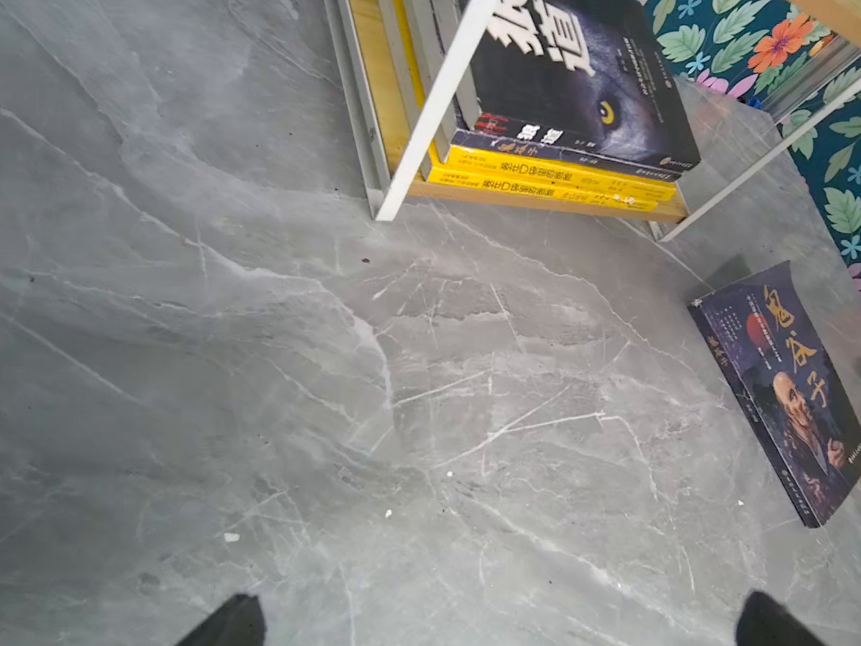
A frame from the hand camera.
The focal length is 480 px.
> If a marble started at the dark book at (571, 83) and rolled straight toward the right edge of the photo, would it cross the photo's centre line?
no
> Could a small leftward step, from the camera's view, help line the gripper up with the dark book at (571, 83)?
no
